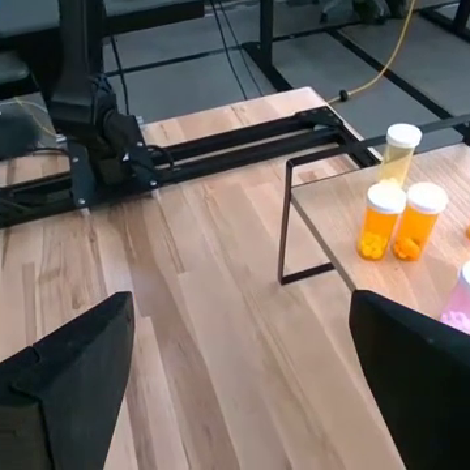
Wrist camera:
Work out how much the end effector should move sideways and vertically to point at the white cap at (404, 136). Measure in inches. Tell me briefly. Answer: That's 6.0 inches to the right and 0.4 inches up.
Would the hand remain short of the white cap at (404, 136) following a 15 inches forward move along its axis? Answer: No.
